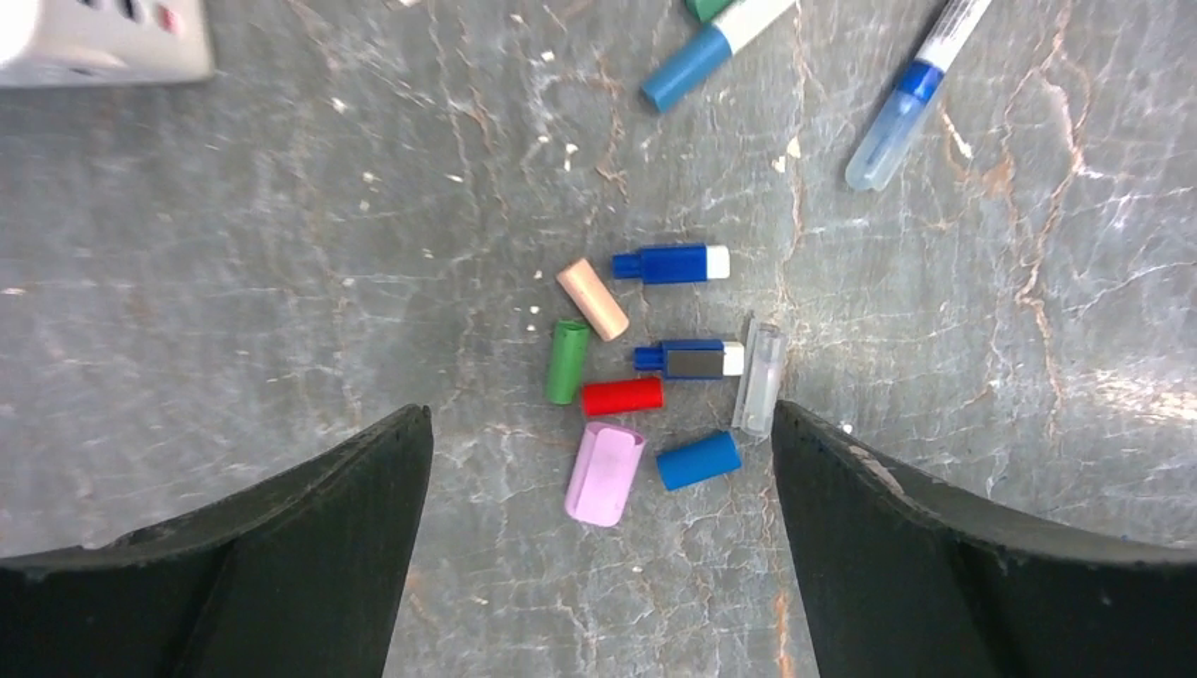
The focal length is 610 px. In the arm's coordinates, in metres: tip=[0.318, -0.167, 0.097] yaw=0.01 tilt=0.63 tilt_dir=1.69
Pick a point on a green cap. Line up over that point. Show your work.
Green cap: at (570, 332)
Going straight down, the gripper lands at: (618, 336)
Error right in the image ≈ -0.017 m
Error up in the image ≈ 0.002 m
Image right, in the arm's axes = (cos(yaw), sin(yaw)) = (cos(0.01), sin(0.01)) = (1.000, 0.010)
Image up, in the arm's axes = (-sin(yaw), cos(yaw)) = (-0.010, 1.000)
Move = error right * image right + error up * image up = -0.017 * (1.000, 0.010) + 0.002 * (-0.010, 1.000) = (-0.017, 0.002) m
Target = tip + move = (0.318, -0.167) + (-0.017, 0.002) = (0.301, -0.165) m
Length of the move = sqrt((-0.017)^2 + 0.002^2) = 0.017 m
Already lined up (within 0.02 m)? 0.017 < 0.02, so yes
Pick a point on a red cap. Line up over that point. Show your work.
Red cap: at (637, 394)
Going straight down, the gripper lands at: (618, 336)
Error right in the image ≈ 0.007 m
Error up in the image ≈ -0.023 m
Image right, in the arm's axes = (cos(yaw), sin(yaw)) = (cos(0.01), sin(0.01)) = (1.000, 0.010)
Image up, in the arm's axes = (-sin(yaw), cos(yaw)) = (-0.010, 1.000)
Move = error right * image right + error up * image up = 0.007 * (1.000, 0.010) + (-0.023) * (-0.010, 1.000) = (0.007, -0.023) m
Target = tip + move = (0.318, -0.167) + (0.007, -0.023) = (0.325, -0.190) m
Length of the move = sqrt(0.007^2 + (-0.023)^2) = 0.024 m
Already lined up (within 0.02 m)? 0.024 >= 0.02, so no
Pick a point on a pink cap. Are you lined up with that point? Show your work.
Pink cap: at (613, 445)
Going straight down, the gripper lands at: (618, 336)
Error right in the image ≈ -0.001 m
Error up in the image ≈ -0.041 m
Image right, in the arm's axes = (cos(yaw), sin(yaw)) = (cos(0.01), sin(0.01)) = (1.000, 0.010)
Image up, in the arm's axes = (-sin(yaw), cos(yaw)) = (-0.010, 1.000)
Move = error right * image right + error up * image up = -0.001 * (1.000, 0.010) + (-0.041) * (-0.010, 1.000) = (-0.001, -0.041) m
Target = tip + move = (0.318, -0.167) + (-0.001, -0.041) = (0.317, -0.208) m
Length of the move = sqrt((-0.001)^2 + (-0.041)^2) = 0.041 m
Lined up (within 0.02 m)? 0.041 >= 0.02, so no
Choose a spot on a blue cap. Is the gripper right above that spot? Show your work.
Blue cap: at (705, 459)
Going straight down, the gripper lands at: (618, 336)
Error right in the image ≈ 0.034 m
Error up in the image ≈ -0.048 m
Image right, in the arm's axes = (cos(yaw), sin(yaw)) = (cos(0.01), sin(0.01)) = (1.000, 0.010)
Image up, in the arm's axes = (-sin(yaw), cos(yaw)) = (-0.010, 1.000)
Move = error right * image right + error up * image up = 0.034 * (1.000, 0.010) + (-0.048) * (-0.010, 1.000) = (0.034, -0.048) m
Target = tip + move = (0.318, -0.167) + (0.034, -0.048) = (0.352, -0.215) m
Length of the move = sqrt(0.034^2 + (-0.048)^2) = 0.059 m
Lined up (within 0.02 m)? 0.059 >= 0.02, so no
